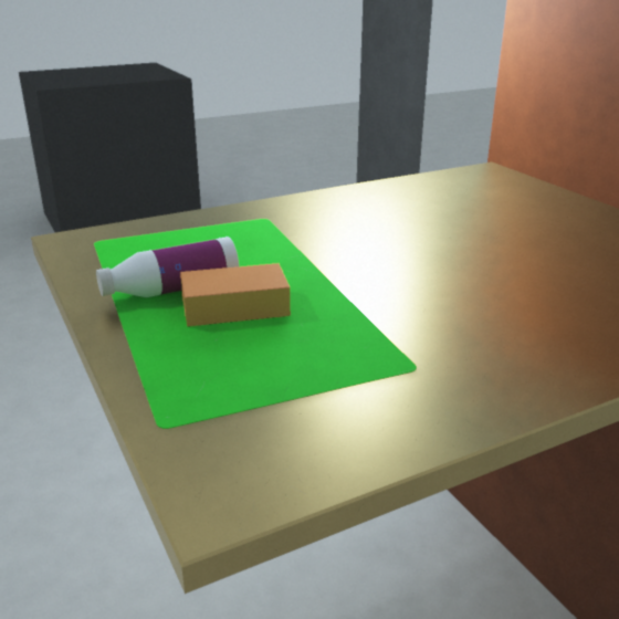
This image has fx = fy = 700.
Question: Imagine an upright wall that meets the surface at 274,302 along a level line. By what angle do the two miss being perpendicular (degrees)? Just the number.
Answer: 90

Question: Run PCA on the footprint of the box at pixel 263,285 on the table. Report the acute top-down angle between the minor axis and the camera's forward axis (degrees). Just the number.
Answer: 13

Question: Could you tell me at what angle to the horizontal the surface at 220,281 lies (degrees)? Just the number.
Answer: 0

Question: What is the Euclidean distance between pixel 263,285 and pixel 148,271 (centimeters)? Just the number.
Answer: 13

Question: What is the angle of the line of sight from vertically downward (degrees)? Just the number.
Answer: 62

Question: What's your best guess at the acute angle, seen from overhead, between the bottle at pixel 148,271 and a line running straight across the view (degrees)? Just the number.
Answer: 27

